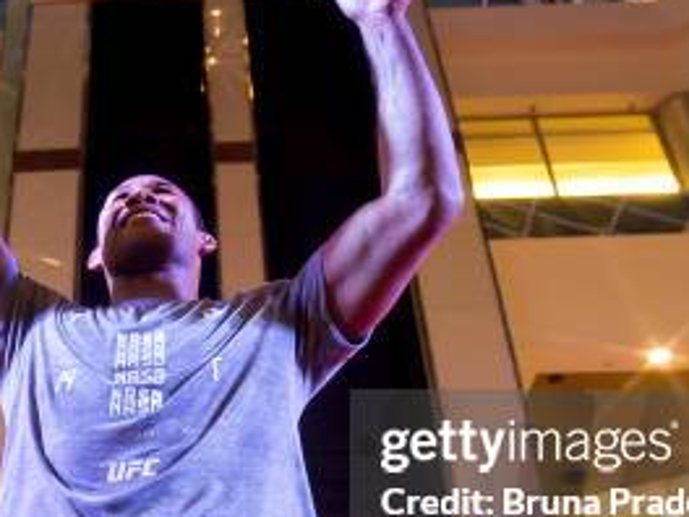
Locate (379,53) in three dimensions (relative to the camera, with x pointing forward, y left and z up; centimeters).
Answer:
(236, -7, 41)

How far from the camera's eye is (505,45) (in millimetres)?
20729

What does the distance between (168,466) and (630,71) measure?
20.2 metres

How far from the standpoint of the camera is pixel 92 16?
1540cm

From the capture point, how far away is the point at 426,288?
13.1 m

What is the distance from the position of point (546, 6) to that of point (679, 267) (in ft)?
19.6

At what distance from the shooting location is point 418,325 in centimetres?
1256

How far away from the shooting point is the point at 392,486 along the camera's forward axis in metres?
10.7

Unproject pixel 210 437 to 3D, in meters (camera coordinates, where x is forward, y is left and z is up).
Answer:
(1.92, 0.22, -0.30)

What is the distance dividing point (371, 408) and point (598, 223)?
7860 mm

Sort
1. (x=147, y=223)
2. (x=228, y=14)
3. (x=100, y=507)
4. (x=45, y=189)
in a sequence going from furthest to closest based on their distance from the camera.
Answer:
(x=228, y=14) → (x=45, y=189) → (x=147, y=223) → (x=100, y=507)

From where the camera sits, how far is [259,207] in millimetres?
12475

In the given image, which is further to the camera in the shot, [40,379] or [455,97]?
[455,97]

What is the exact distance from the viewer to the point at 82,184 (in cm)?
1281

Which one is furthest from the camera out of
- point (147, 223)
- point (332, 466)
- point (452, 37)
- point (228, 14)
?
point (452, 37)

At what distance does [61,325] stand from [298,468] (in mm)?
558

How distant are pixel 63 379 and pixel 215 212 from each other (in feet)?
34.1

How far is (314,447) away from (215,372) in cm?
808

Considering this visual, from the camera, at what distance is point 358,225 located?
2153 millimetres

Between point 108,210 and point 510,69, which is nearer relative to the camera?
point 108,210

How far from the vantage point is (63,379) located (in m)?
2.08

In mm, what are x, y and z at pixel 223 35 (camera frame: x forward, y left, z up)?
(15034, 1568, 2866)

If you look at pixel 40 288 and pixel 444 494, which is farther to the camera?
pixel 444 494
